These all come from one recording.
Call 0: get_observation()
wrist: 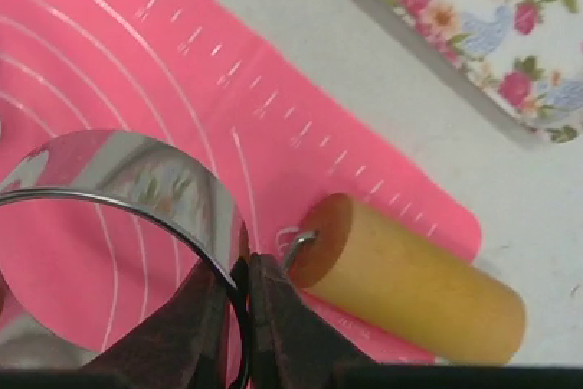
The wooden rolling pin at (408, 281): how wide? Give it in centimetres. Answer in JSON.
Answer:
{"estimate_cm": 3.8}
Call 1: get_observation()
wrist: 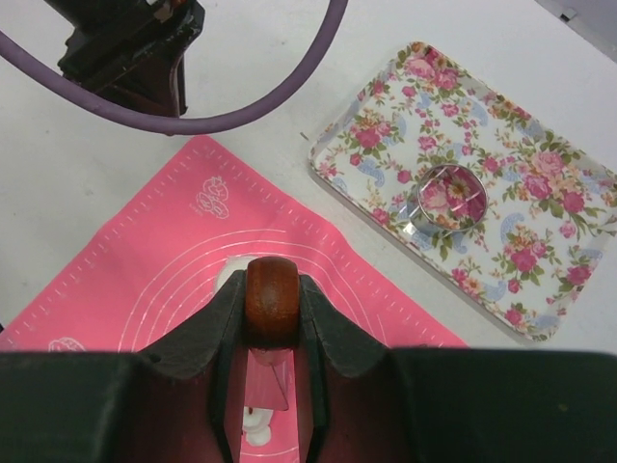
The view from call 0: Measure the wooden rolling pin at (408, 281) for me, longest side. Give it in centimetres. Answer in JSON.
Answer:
{"estimate_cm": 10.1}
